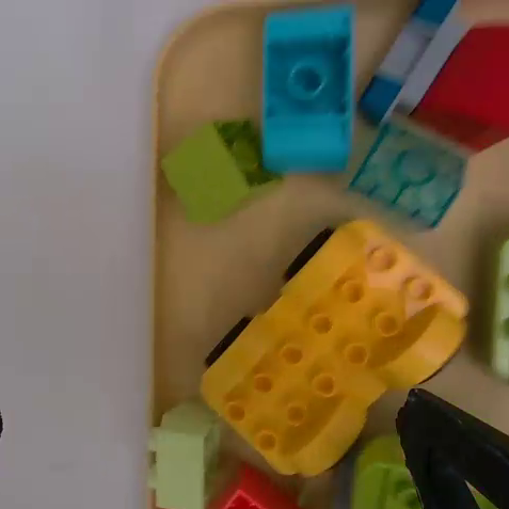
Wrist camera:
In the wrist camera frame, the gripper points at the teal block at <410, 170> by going up.
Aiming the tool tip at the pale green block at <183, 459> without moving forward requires 5 mm to the left and 74 mm down.
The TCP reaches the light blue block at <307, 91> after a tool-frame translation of 43 mm to the right, 61 mm up and 104 mm forward.
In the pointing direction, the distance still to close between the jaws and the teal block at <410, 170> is 82 mm.
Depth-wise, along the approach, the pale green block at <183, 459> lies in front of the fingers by 46 mm.
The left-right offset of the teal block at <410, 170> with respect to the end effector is 79 mm to the right.
